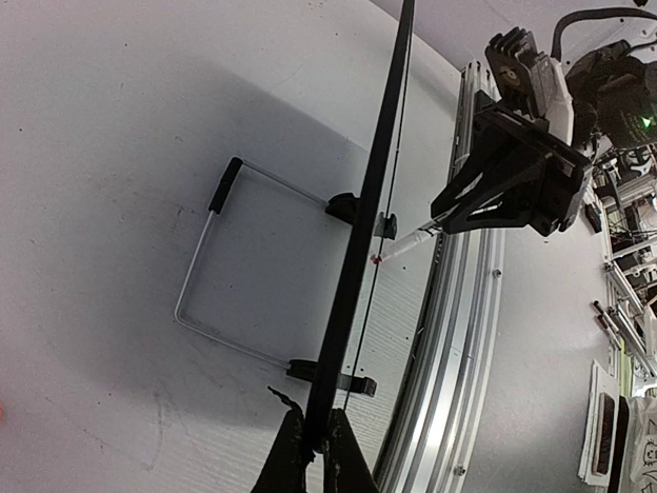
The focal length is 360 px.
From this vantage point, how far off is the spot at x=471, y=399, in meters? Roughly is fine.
0.34
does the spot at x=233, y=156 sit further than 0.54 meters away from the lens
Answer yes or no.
No.
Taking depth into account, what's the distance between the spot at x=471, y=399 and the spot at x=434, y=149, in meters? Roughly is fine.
0.33
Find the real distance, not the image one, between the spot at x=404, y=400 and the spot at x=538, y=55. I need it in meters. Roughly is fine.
0.30
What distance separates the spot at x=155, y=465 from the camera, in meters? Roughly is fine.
0.20
